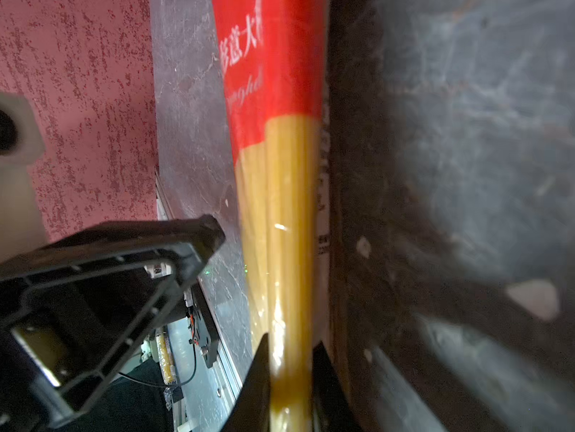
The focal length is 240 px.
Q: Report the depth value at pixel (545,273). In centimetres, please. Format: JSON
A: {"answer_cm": 5.5}
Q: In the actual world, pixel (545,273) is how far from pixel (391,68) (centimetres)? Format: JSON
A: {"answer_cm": 6.5}
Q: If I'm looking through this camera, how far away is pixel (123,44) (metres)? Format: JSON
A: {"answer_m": 0.412}
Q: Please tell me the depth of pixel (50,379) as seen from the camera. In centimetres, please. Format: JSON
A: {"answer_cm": 9.7}
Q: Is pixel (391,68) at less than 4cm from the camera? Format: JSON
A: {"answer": false}
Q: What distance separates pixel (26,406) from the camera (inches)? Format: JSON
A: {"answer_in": 4.0}
